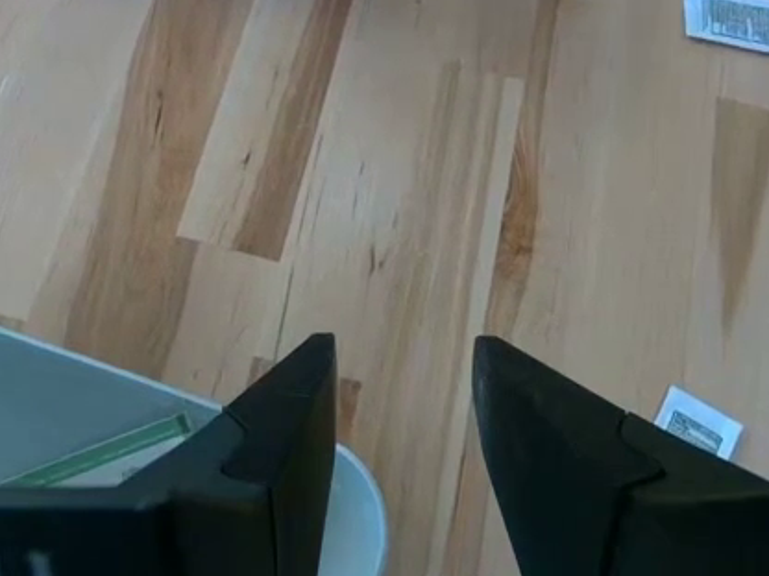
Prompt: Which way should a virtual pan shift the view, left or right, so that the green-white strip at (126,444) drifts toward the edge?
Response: right

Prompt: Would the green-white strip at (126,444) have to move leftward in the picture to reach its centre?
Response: no

